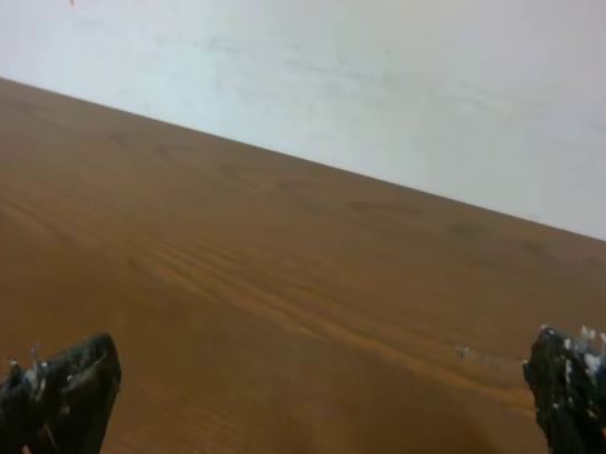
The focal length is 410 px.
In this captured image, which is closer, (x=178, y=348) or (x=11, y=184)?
(x=178, y=348)

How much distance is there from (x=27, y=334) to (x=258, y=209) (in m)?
0.265

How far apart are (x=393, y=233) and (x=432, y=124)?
184mm

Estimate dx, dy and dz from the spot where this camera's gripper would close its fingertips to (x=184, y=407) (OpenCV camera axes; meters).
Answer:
(-0.079, 0.084, 0.174)

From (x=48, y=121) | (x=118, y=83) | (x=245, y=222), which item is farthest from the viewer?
(x=118, y=83)

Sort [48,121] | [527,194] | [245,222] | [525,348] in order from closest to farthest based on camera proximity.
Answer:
1. [525,348]
2. [245,222]
3. [527,194]
4. [48,121]

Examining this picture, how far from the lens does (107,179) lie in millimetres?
524

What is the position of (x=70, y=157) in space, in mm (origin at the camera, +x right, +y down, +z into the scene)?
(-317, -96, 564)

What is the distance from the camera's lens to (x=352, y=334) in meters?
0.341

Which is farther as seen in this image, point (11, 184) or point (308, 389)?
point (11, 184)

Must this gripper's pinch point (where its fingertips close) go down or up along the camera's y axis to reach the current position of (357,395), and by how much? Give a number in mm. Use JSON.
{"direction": "down", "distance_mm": 86}

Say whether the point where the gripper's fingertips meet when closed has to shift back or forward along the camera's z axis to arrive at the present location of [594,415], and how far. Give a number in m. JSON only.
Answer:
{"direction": "back", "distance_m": 0.022}

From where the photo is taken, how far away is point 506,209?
57.5cm

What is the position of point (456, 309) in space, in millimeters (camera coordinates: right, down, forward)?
(145, 78, 383)

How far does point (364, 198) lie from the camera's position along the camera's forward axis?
1.833 feet

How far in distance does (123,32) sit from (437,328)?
2.205ft

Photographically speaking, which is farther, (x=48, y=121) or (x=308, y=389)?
(x=48, y=121)

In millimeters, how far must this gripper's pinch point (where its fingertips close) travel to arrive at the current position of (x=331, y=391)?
213

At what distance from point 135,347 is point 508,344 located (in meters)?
0.305

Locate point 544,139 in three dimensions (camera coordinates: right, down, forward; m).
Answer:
(0.314, -0.114, 0.517)

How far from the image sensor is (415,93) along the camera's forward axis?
55.3 cm

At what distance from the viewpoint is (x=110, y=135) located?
0.647 m

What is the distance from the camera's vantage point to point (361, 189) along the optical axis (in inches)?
22.89

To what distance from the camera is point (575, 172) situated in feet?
1.707

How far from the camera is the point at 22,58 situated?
79.5 centimetres

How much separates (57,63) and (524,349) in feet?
2.862
